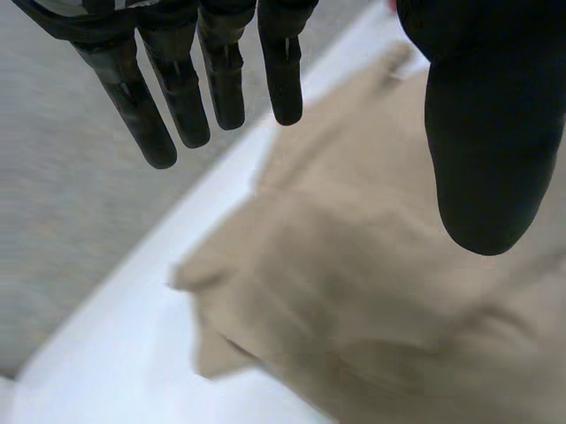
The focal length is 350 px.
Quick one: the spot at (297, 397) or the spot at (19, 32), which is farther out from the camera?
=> Between the spot at (297, 397) and the spot at (19, 32), the one that lies farther from the camera is the spot at (19, 32).
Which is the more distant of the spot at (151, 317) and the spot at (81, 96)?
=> For the spot at (151, 317) versus the spot at (81, 96), the deeper object is the spot at (81, 96).
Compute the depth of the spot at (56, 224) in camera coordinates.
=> Relative to the camera, the spot at (56, 224) sits at a depth of 65.2 centimeters.
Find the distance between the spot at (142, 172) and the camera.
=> The spot at (142, 172) appears at a camera distance of 71.5 centimeters.
